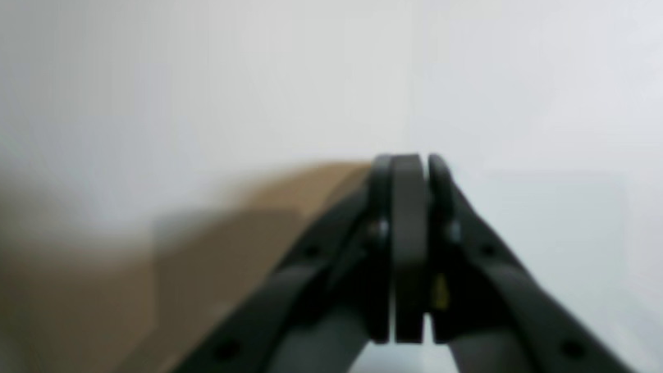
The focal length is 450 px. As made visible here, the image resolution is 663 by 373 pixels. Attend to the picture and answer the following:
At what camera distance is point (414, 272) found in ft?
0.310

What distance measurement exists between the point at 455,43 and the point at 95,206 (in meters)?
0.129

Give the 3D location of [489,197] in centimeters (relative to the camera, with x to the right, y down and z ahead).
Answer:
(5.0, 0.4, 13.5)

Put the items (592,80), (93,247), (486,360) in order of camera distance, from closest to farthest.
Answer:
(486,360) < (592,80) < (93,247)

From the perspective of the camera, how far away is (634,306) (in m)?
0.130

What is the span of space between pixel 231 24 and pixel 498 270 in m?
0.108

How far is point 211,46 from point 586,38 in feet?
0.363

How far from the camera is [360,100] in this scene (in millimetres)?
137

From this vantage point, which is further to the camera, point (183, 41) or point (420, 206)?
point (183, 41)

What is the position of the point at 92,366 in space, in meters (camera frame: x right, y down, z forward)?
(-0.087, 0.067, 0.179)

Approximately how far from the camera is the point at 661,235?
4.89 inches

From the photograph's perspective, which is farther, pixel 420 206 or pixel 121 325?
pixel 121 325

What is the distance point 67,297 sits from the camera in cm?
17.4

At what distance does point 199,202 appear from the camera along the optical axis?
0.510ft

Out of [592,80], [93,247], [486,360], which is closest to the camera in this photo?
[486,360]

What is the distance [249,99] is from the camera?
5.70 inches

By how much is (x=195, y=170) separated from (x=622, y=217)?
137 mm

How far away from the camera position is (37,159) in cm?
16.4

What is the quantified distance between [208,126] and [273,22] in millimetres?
38

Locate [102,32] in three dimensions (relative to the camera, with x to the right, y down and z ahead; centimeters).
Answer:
(-6.8, -4.7, 15.0)

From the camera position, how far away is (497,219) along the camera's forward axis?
13.5 cm

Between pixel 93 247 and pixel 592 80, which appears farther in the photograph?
pixel 93 247

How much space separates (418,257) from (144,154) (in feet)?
0.336
